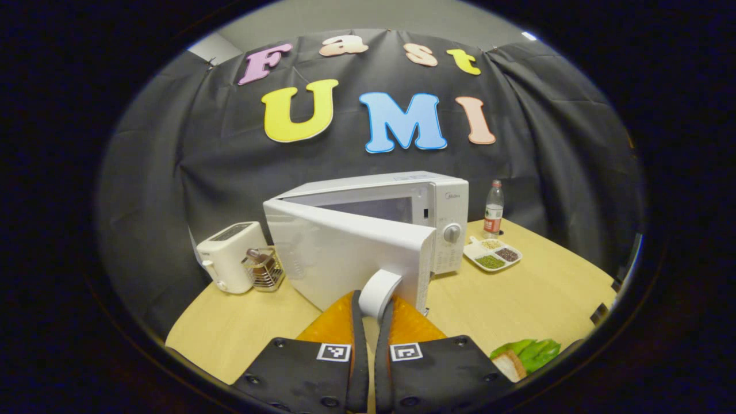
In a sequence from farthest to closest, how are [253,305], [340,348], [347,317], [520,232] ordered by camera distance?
[520,232], [253,305], [347,317], [340,348]

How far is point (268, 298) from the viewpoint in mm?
387

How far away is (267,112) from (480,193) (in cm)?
106.1

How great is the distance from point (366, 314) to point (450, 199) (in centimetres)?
31.4

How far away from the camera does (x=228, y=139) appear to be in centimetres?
58.0

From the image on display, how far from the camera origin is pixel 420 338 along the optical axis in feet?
0.234

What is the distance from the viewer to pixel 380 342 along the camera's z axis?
71 mm

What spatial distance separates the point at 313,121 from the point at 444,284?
0.779 m

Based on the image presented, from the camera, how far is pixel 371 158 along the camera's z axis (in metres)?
0.714

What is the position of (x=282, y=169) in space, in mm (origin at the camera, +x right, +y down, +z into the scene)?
(-346, -188, 661)

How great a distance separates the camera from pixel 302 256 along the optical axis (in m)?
0.251

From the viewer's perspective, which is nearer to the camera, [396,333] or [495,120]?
[396,333]

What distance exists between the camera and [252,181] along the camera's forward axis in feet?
2.117

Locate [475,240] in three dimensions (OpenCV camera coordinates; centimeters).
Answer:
(37.4, 11.6, 55.7)

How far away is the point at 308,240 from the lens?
21.5 cm

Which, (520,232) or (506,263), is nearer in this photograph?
(506,263)

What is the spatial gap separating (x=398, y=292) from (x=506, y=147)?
1039 millimetres

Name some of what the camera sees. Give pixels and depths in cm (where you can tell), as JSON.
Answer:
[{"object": "small wire basket", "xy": [263, 269]}, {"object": "white toaster", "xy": [230, 256], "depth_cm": 36.4}, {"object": "microwave door", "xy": [339, 259], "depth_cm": 17.7}, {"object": "plastic bottle", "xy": [494, 210], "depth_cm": 52.4}]
